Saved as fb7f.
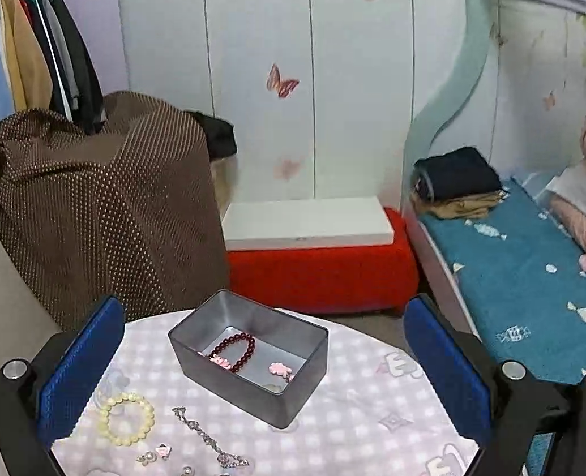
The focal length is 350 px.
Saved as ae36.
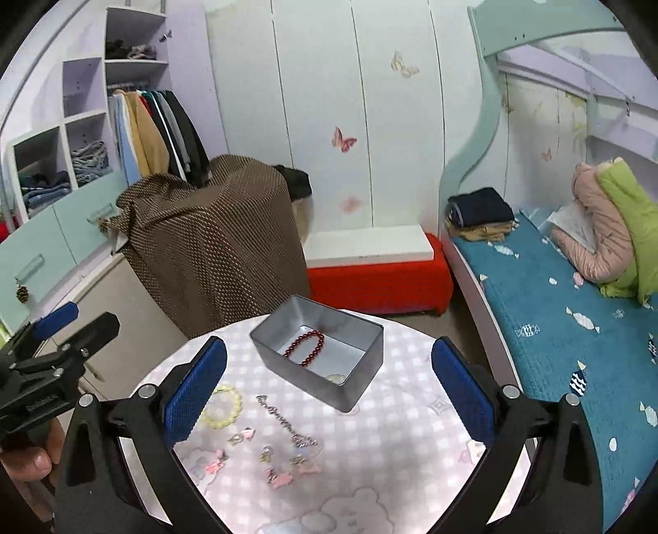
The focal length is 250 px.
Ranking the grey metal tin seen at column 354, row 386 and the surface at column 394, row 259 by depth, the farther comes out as the surface at column 394, row 259.
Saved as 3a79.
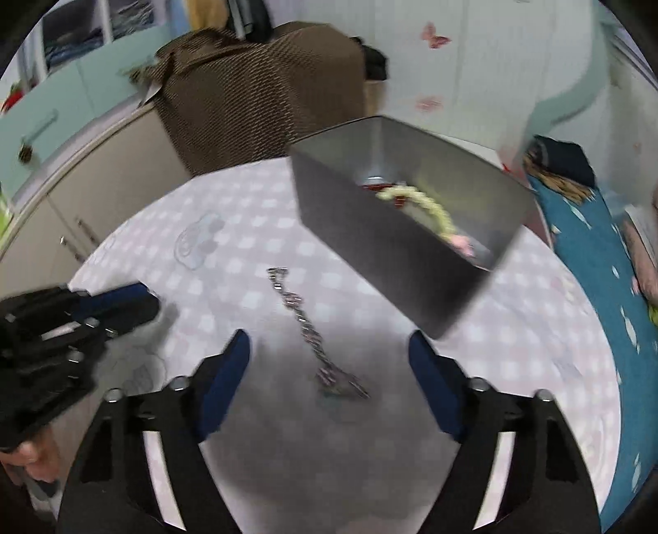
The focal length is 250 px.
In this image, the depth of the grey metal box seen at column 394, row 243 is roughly 12 centimetres.
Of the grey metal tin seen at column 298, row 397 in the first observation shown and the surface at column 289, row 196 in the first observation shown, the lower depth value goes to the grey metal tin seen at column 298, row 397 in the first observation shown.
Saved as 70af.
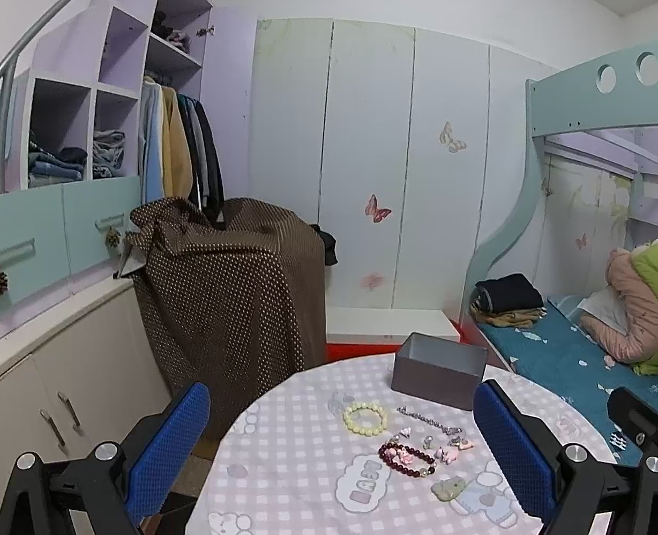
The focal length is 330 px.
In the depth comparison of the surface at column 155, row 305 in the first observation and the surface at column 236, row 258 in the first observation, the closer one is the surface at column 155, row 305 in the first observation.
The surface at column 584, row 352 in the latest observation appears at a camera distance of 107 centimetres.
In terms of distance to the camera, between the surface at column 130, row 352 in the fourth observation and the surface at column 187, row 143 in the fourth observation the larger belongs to the surface at column 187, row 143 in the fourth observation.
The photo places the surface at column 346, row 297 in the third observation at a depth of 16 centimetres.
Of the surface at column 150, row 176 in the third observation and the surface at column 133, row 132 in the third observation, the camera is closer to the surface at column 133, row 132 in the third observation.
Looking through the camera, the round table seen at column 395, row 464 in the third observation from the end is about 20 centimetres away.
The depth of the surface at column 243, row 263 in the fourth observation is 83 centimetres.
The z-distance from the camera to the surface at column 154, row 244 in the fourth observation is 87 centimetres.
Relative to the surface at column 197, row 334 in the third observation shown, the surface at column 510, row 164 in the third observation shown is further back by 81 centimetres.
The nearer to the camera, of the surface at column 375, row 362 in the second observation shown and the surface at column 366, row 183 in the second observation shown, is the surface at column 375, row 362 in the second observation shown.
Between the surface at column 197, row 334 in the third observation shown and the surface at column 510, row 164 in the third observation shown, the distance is 140 centimetres.
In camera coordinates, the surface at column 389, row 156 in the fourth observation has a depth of 146 centimetres.
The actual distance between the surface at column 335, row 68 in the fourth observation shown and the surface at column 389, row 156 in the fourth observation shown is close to 51 centimetres.
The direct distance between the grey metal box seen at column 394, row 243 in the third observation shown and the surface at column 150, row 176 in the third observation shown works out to 84 centimetres.
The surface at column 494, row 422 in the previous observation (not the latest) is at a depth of 5 centimetres.
